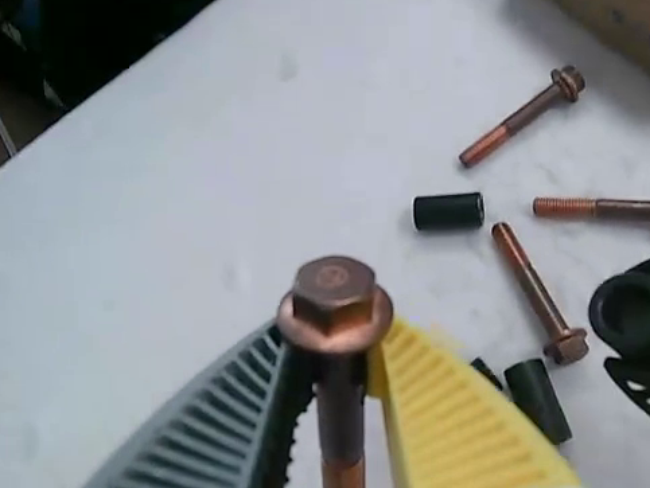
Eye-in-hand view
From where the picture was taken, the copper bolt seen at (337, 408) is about 0.12 m away.
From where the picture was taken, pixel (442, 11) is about 0.37 m away.
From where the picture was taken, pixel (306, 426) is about 0.30 m away.
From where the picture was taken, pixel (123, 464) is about 0.09 m away.
